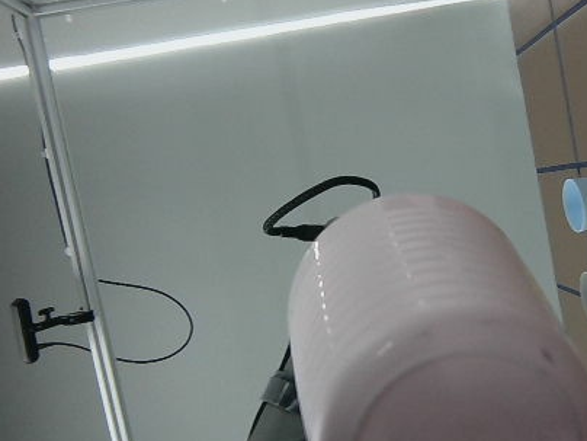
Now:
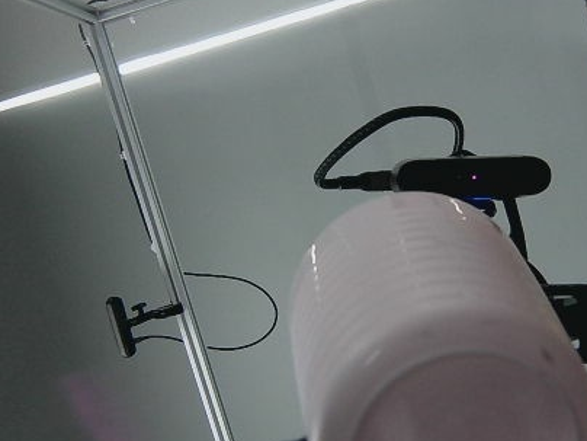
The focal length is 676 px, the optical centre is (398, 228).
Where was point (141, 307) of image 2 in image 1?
[49, 312]
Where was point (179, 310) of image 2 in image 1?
[90, 318]
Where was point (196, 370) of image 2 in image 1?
[102, 382]
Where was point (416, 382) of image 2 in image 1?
moved
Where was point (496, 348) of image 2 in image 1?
moved
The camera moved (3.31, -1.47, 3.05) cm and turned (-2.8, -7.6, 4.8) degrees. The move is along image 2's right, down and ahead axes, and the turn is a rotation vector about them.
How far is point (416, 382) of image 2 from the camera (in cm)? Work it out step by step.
Same point in image 1: it moved, so can't triangulate
Depth: about 12.1 cm
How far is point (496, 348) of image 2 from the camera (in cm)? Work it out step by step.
Same point in image 1: it moved, so can't triangulate
Depth: about 12.2 cm
